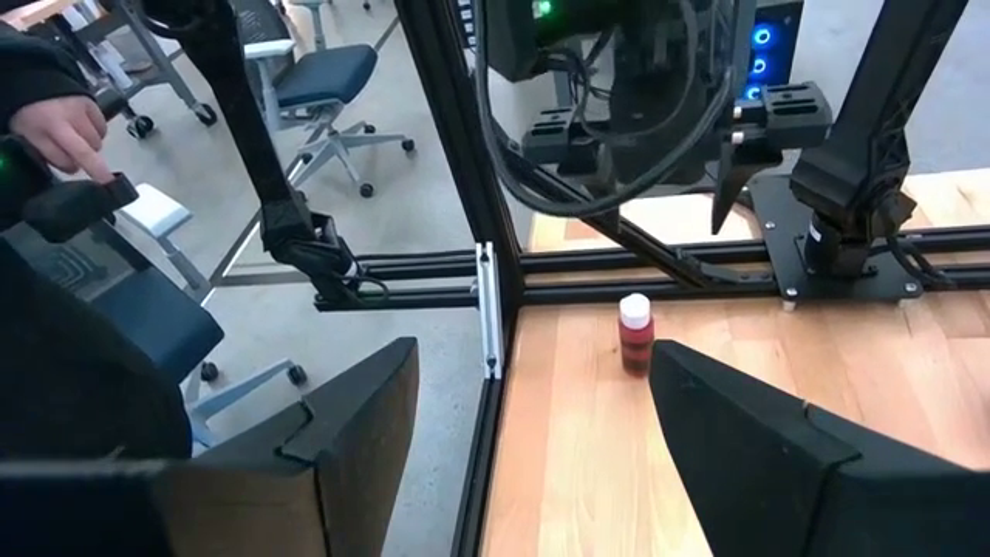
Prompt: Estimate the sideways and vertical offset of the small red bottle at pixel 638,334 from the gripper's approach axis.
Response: Right 12.7cm, down 16.5cm.

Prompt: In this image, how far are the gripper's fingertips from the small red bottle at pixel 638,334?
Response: About 39.1cm.

